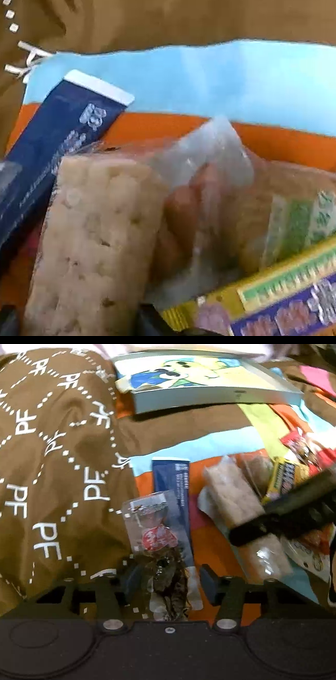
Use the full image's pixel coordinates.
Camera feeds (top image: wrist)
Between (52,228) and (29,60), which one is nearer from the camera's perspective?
(52,228)

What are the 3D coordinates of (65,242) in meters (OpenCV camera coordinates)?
(-0.032, 0.024, 0.128)

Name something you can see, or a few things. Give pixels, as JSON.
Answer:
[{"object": "clear-wrapped puffed rice bar", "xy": [85, 275]}]

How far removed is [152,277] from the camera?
0.563 ft

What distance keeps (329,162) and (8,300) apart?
15.9 centimetres

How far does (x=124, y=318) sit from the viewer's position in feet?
0.402

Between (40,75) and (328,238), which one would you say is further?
(40,75)

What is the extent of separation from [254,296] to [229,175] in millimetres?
59

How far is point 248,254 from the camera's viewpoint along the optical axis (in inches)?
5.67

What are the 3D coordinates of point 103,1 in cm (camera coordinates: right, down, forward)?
(-3.6, -10.5, 24.5)

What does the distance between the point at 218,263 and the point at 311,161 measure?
57 mm

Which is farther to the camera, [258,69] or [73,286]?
[258,69]

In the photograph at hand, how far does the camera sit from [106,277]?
12.1 centimetres

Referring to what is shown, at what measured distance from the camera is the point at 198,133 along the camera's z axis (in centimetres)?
17.8

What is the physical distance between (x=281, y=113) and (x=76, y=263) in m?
0.106

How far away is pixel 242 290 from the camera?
0.423 ft

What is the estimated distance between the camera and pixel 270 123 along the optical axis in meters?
0.175

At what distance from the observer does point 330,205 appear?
0.467ft
